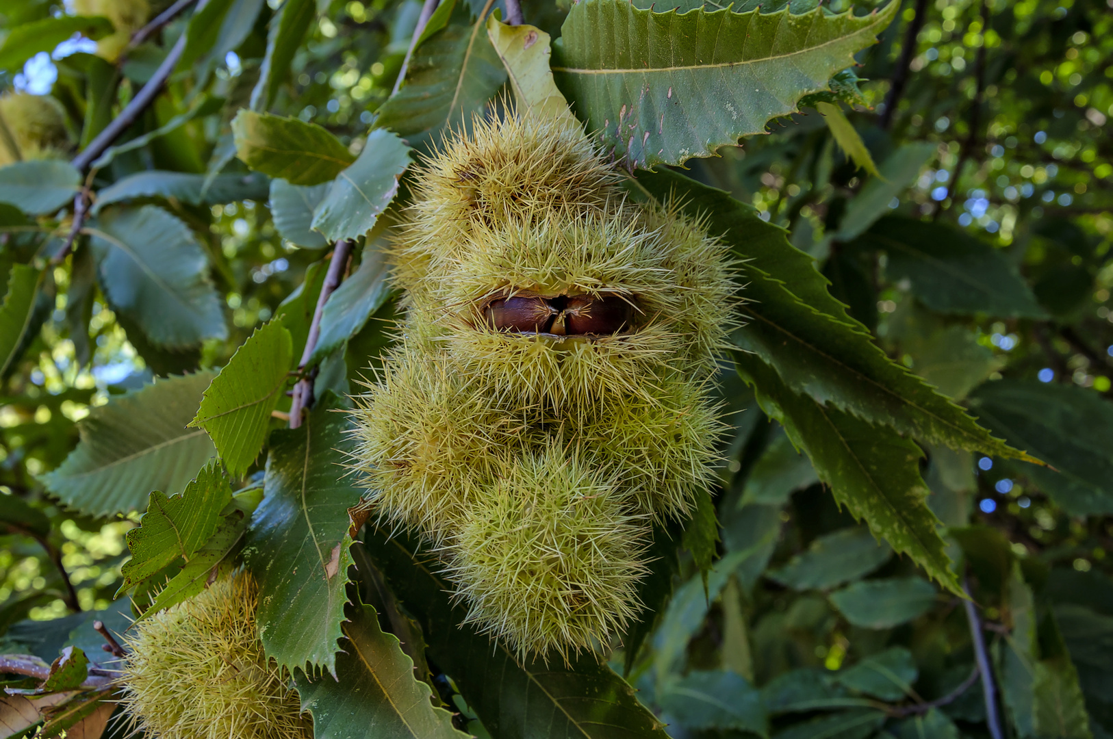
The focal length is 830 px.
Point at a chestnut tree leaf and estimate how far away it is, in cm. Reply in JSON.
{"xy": [304, 541], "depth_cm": 27.0}
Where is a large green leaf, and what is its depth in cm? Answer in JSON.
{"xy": [818, 328], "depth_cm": 28.6}
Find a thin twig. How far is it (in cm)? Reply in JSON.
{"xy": [314, 333], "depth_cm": 32.3}
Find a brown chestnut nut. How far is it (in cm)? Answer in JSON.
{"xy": [597, 314], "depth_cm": 24.2}
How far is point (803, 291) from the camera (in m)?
0.294
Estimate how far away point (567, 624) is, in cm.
23.1
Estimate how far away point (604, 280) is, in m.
0.233
